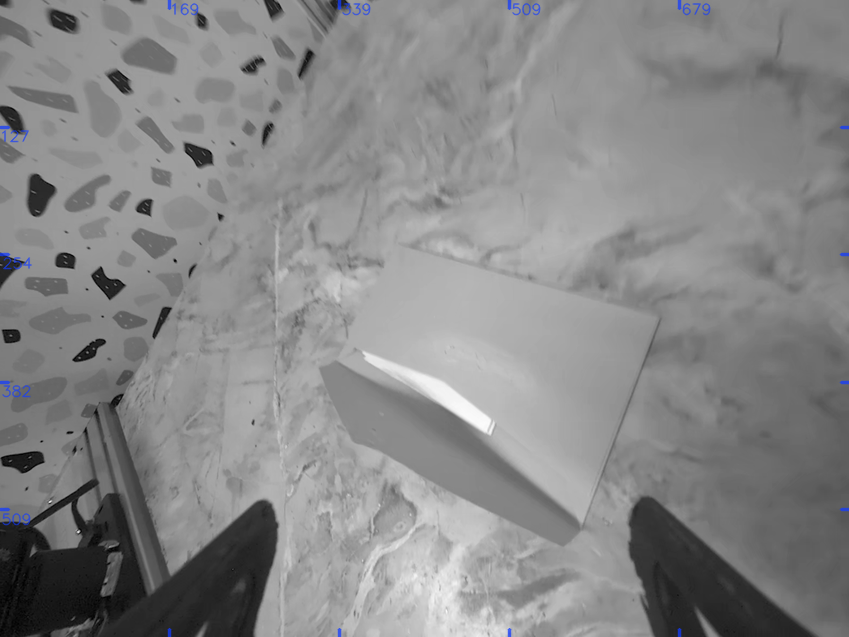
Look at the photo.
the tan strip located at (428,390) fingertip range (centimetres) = 16.2
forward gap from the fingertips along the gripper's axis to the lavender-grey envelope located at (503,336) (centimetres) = 14.4
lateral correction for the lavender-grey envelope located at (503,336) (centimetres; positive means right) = 3.5
